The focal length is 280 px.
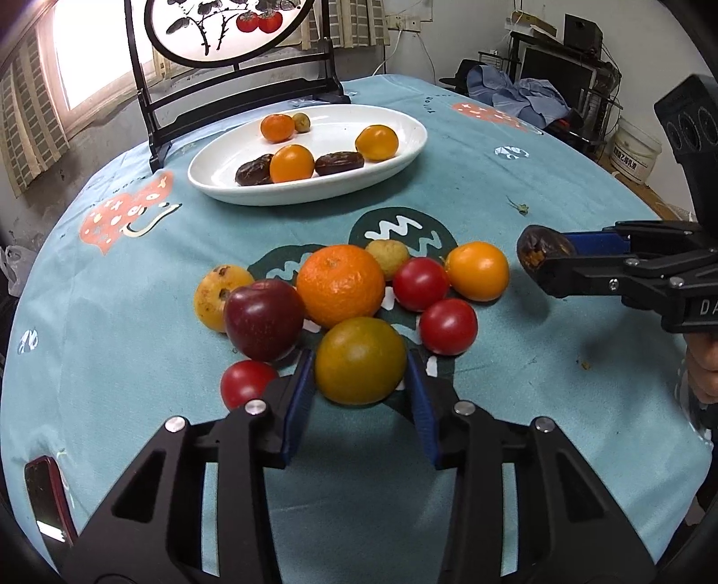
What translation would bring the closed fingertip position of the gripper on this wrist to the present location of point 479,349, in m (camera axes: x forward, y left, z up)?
(0.007, -0.066, 0.000)

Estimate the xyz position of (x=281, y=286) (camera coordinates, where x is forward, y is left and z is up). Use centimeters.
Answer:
(12.3, 3.6, -0.1)

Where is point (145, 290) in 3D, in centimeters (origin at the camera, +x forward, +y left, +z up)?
(16.5, 16.4, -0.5)

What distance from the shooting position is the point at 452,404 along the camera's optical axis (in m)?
0.078

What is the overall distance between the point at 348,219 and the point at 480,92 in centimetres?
113.2

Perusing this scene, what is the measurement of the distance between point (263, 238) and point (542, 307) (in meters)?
0.201

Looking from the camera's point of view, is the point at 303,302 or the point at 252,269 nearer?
the point at 303,302

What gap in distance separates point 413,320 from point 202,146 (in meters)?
0.415

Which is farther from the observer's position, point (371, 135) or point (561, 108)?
point (561, 108)

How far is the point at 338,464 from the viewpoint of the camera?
0.102 metres

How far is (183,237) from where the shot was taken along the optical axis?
200 mm

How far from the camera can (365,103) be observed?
0.428 metres

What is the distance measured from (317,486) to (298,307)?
8.3 cm

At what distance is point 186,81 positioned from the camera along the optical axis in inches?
25.78

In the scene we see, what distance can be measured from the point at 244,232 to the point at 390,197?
12.3 centimetres

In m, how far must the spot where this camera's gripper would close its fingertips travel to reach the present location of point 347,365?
0.028

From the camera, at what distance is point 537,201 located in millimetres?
223

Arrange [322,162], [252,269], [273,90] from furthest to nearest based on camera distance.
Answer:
1. [273,90]
2. [322,162]
3. [252,269]

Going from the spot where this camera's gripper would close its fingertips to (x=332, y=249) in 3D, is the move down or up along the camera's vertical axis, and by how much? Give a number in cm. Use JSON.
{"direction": "up", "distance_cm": 5.3}

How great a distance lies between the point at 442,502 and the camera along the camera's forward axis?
8.8cm

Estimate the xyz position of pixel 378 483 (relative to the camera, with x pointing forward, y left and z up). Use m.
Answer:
(0.096, -0.009, -0.085)

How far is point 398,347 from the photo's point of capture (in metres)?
0.113

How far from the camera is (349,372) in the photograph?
10.3cm

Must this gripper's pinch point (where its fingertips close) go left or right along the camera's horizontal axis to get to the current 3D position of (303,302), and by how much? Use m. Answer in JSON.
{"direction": "left", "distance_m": 0.026}

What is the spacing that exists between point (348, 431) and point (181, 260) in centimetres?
17.4

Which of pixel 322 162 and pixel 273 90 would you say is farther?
pixel 273 90

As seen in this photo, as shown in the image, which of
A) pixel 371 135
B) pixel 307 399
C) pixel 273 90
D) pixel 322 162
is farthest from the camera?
pixel 273 90
